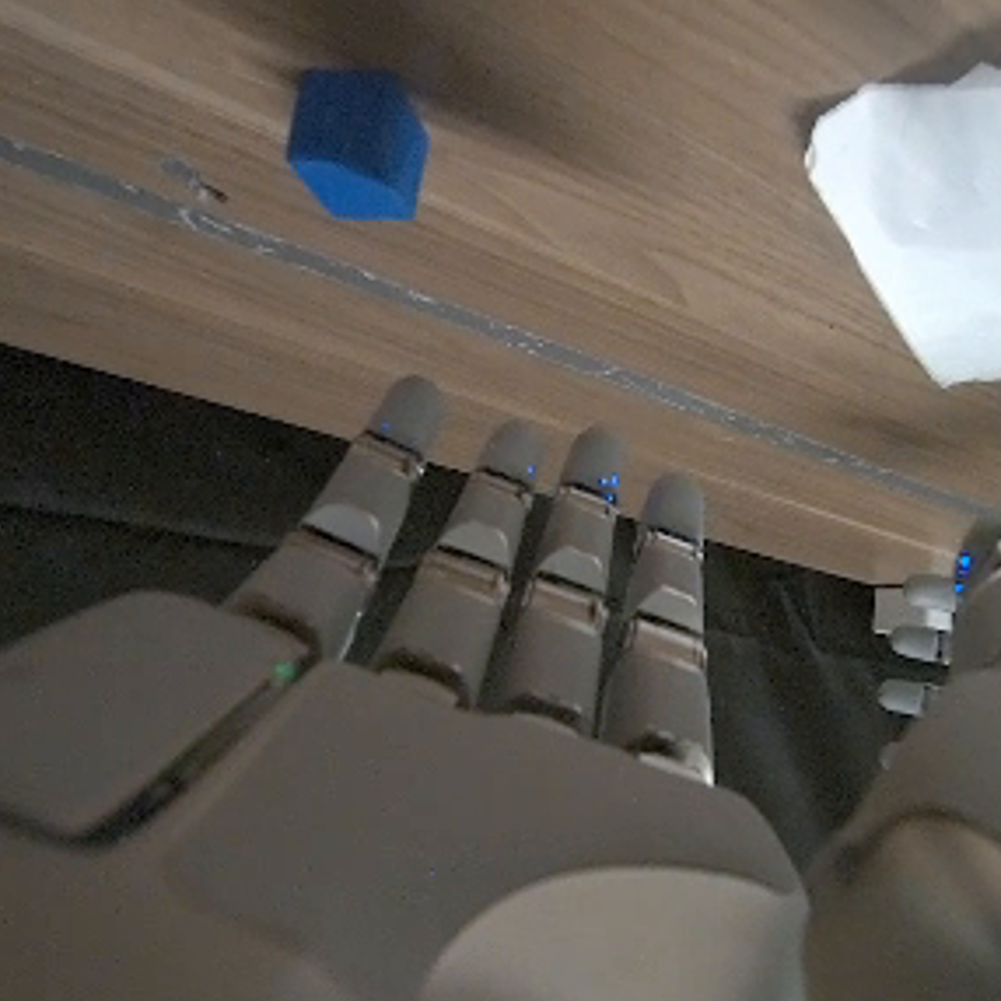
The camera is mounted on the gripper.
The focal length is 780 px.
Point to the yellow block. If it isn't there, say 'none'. none
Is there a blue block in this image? yes
